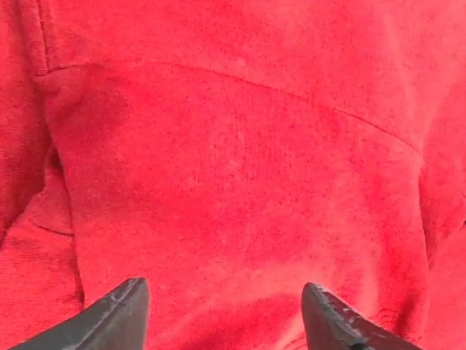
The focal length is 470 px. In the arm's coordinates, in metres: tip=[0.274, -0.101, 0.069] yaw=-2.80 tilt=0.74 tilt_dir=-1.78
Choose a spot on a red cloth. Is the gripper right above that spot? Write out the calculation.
Red cloth: at (236, 122)
Spot straight below the gripper: (177, 257)
Error right in the picture ~ 0.027 m
Error up in the picture ~ 0.053 m
Picture right, in the arm's axes = (cos(yaw), sin(yaw)) = (cos(-2.80), sin(-2.80)) = (-0.942, -0.335)
Picture up, in the arm's axes = (-sin(yaw), cos(yaw)) = (0.335, -0.942)
Move = error right * picture right + error up * picture up = 0.027 * (-0.942, -0.335) + 0.053 * (0.335, -0.942) = (-0.008, -0.059) m
New position = tip + move = (0.274, -0.101) + (-0.008, -0.059) = (0.266, -0.160) m
Distance to move = sqrt((-0.008)**2 + (-0.059)**2) = 0.060 m
Lined up (within 0.02 m)? 0.060 >= 0.02, so no
